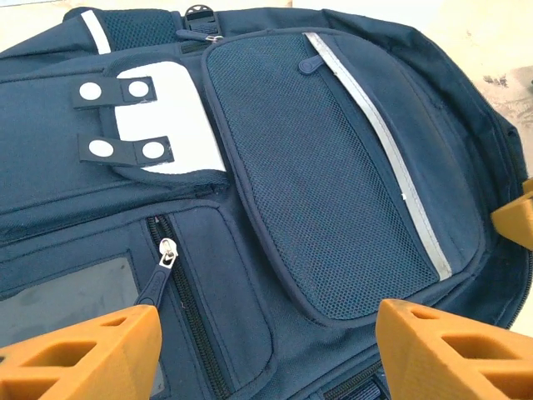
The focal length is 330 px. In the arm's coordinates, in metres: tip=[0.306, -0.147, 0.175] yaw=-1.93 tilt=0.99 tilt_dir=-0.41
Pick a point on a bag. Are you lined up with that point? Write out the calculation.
Bag: pixel (322, 167)
Spot straight below the gripper: (249, 350)
Error right in the picture ≈ 0.046 m
Error up in the picture ≈ 0.114 m
Picture right, in the arm's axes = (cos(yaw), sin(yaw)) = (cos(-1.93), sin(-1.93)) = (-0.352, -0.936)
Picture up, in the arm's axes = (-sin(yaw), cos(yaw)) = (0.936, -0.352)
Move = error right × picture right + error up × picture up = 0.046 × (-0.352, -0.936) + 0.114 × (0.936, -0.352) = (0.091, -0.083) m
Target = tip + move = (0.306, -0.147) + (0.091, -0.083) = (0.397, -0.230) m
Length of the move = √(0.091² + (-0.083)²) = 0.123 m
Lined up (within 0.02 m)? 0.123 ≥ 0.02, so no
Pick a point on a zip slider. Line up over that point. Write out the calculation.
Zip slider: pixel (151, 296)
Spot straight below the gripper: (249, 350)
Error right in the picture ≈ -0.057 m
Error up in the picture ≈ 0.026 m
Picture right, in the arm's axes = (cos(yaw), sin(yaw)) = (cos(-1.93), sin(-1.93)) = (-0.352, -0.936)
Picture up, in the arm's axes = (-sin(yaw), cos(yaw)) = (0.936, -0.352)
Move = error right × picture right + error up × picture up = -0.057 × (-0.352, -0.936) + 0.026 × (0.936, -0.352) = (0.044, 0.044) m
Target = tip + move = (0.306, -0.147) + (0.044, 0.044) = (0.350, -0.103) m
Length of the move = √(0.044² + 0.044²) = 0.062 m
Already lined up (within 0.02 m)? 0.062 ≥ 0.02, so no
